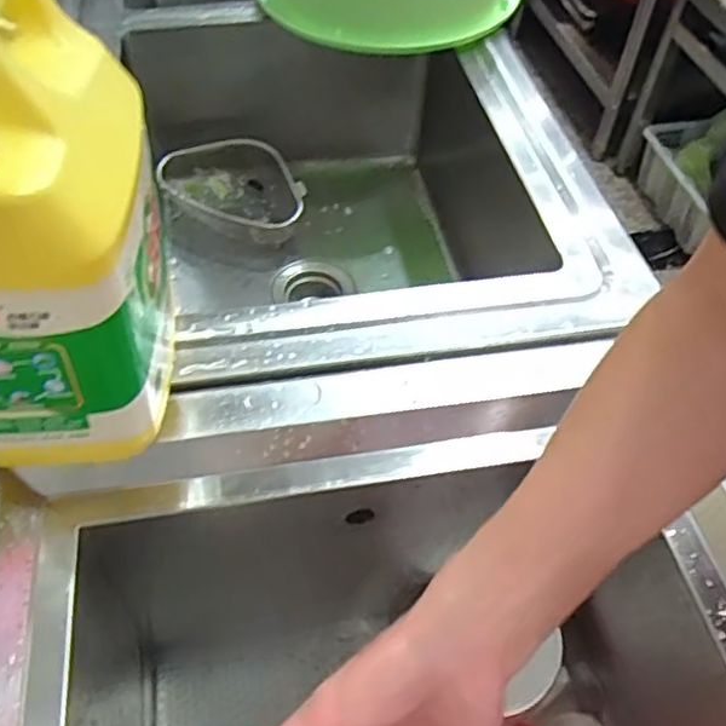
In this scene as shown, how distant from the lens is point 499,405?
1.815 ft

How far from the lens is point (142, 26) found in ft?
2.931

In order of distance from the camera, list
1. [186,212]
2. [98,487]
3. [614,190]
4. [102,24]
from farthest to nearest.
[614,190], [186,212], [102,24], [98,487]

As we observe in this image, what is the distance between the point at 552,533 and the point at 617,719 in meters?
0.387

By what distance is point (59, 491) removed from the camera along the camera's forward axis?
0.502 m

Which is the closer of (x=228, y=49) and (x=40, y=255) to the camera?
(x=40, y=255)

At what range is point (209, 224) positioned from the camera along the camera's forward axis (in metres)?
1.006

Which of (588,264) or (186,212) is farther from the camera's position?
(186,212)

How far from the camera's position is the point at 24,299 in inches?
14.28

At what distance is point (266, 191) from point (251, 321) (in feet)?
1.692

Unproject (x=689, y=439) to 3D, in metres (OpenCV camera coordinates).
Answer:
(0.153, 0.036, 0.342)

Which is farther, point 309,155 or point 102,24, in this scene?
point 309,155

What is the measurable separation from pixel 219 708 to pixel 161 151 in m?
0.707

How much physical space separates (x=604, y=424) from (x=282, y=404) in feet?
0.845

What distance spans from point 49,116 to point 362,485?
31.4cm

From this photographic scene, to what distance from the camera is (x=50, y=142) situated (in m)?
0.357

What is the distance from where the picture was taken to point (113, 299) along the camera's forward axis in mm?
378

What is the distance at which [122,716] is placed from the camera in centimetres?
67.3

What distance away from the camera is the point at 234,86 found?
101.9 centimetres

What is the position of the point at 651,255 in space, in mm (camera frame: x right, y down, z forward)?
(748, -278, 1883)

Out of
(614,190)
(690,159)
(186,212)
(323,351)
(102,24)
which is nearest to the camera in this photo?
(323,351)

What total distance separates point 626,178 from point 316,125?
48.01 inches

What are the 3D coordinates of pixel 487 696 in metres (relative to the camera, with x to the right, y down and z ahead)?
(0.058, 0.157, 0.343)
